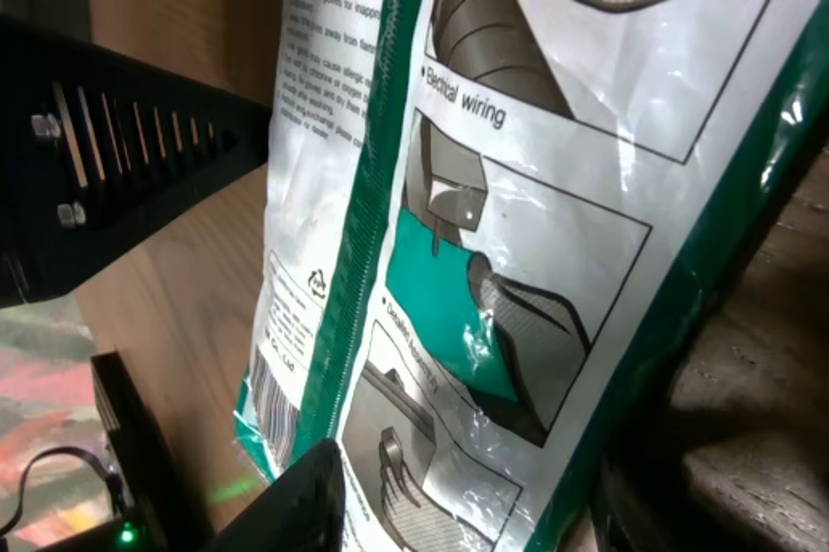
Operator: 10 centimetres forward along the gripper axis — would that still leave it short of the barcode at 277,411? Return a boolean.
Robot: false
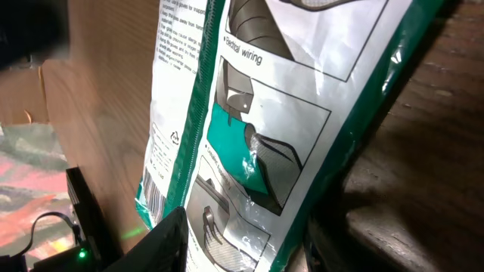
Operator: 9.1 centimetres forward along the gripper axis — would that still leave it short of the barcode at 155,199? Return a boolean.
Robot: false
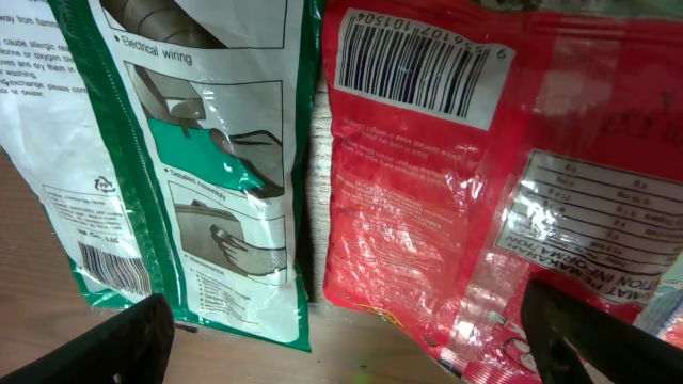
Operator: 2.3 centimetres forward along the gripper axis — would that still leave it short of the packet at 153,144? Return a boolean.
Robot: true
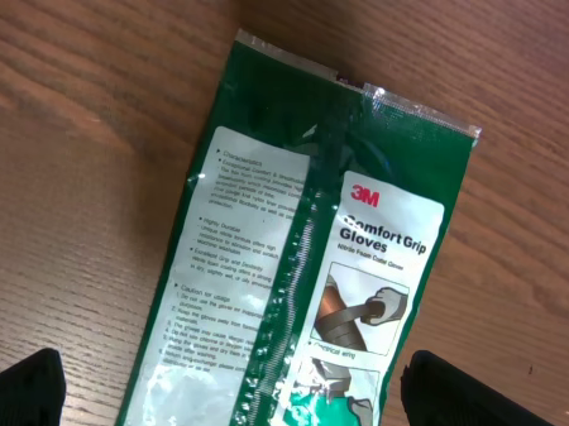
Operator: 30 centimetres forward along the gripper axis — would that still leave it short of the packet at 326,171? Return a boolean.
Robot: false
